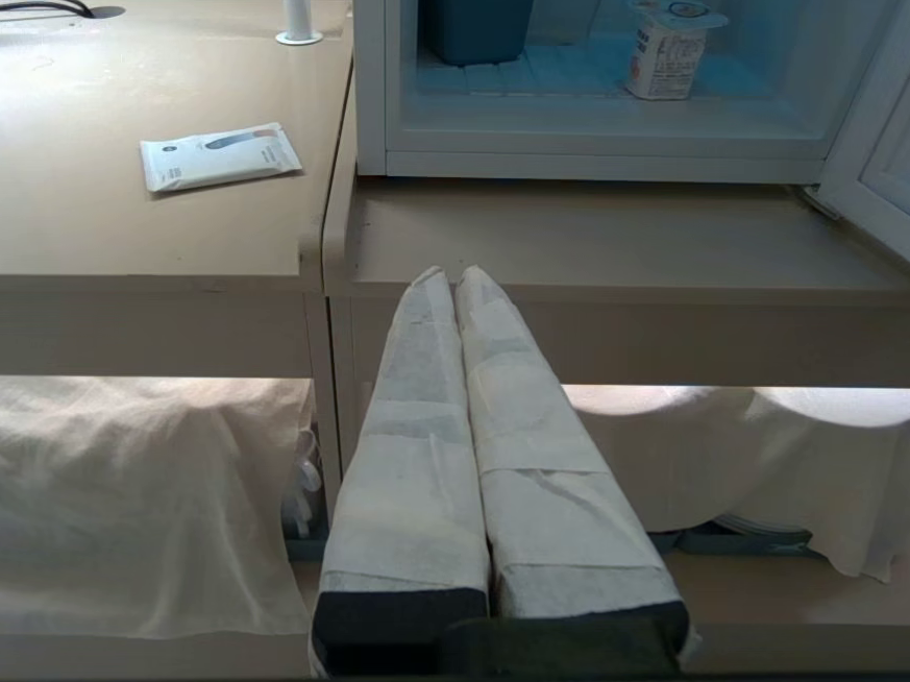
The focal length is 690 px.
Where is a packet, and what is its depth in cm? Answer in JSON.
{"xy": [201, 161], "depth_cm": 56.1}
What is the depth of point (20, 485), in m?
0.762
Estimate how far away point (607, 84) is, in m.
0.560
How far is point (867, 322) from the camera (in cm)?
47.0
